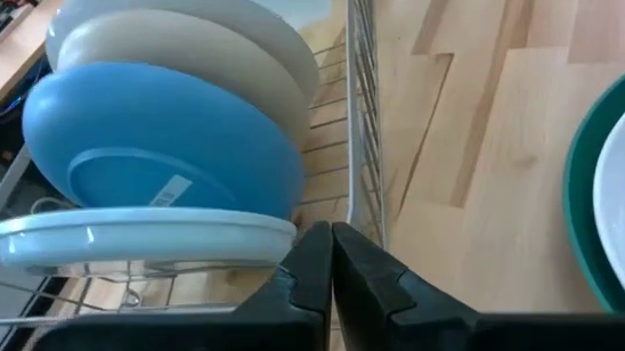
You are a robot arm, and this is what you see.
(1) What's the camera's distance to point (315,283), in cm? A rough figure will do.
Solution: Around 7 cm
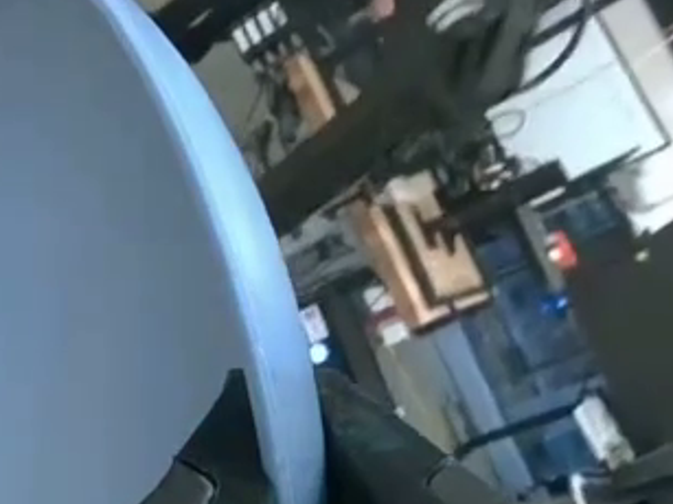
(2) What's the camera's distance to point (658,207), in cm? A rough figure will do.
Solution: Around 387 cm
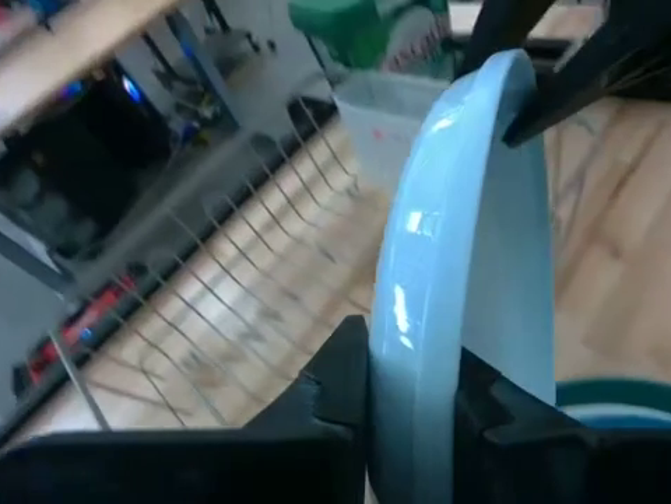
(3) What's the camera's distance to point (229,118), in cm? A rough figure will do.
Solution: Around 239 cm
